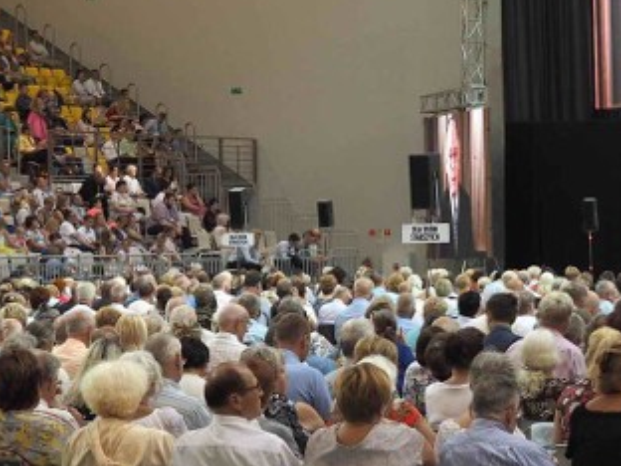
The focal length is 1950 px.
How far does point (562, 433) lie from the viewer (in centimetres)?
800

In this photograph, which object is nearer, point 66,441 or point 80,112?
point 66,441

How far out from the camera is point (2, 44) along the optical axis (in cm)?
3252

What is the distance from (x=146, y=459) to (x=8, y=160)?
22.5m

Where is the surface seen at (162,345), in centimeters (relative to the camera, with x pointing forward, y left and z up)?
(894, 67, -51)

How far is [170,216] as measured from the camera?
2893cm

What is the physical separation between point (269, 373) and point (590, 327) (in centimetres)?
315

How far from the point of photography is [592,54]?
27.7 metres

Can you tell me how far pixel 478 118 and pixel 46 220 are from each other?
5.99 meters

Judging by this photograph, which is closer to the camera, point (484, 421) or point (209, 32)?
point (484, 421)

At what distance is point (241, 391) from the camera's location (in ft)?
24.3

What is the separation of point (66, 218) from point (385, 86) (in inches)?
239

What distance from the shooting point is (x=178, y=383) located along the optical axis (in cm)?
912

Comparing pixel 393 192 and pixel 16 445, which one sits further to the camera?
pixel 393 192

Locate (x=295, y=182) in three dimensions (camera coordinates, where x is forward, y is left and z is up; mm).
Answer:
(31214, 234, 810)

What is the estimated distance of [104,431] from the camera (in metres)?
7.70

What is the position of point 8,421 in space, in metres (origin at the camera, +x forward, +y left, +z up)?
(8.02, 1.22, -0.76)

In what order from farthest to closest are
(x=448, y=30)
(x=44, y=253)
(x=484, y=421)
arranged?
(x=448, y=30) > (x=44, y=253) > (x=484, y=421)

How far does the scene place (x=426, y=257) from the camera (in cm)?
2821

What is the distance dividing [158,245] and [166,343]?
18.8 metres

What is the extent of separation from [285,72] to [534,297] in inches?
707

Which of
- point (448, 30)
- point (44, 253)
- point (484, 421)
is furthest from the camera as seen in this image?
point (448, 30)

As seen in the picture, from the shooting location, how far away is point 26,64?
3264cm
